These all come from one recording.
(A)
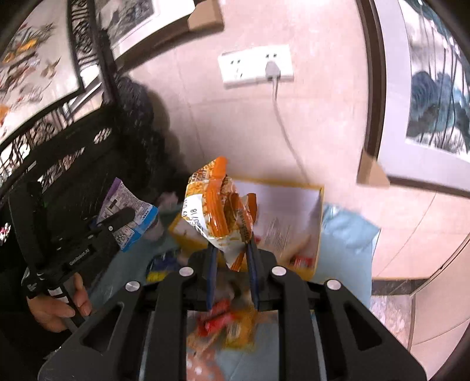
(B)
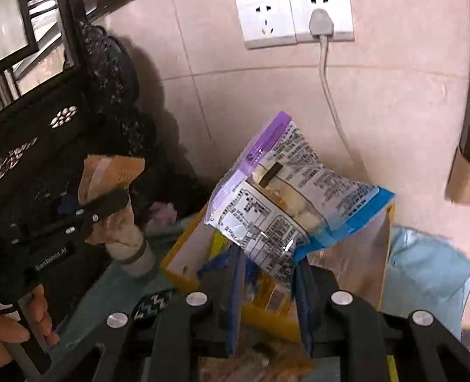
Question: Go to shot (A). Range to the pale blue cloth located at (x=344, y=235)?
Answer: 40.5 centimeters

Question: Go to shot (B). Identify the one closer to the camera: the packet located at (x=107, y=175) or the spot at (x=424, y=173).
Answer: the packet located at (x=107, y=175)

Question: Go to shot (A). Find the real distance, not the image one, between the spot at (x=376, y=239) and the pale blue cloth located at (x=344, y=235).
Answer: 10.7 centimeters

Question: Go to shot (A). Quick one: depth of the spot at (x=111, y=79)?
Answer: 39.0 centimeters

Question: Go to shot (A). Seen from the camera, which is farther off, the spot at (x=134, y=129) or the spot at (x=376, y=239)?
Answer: the spot at (x=134, y=129)

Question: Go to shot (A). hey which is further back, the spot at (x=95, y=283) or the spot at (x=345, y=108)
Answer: the spot at (x=95, y=283)

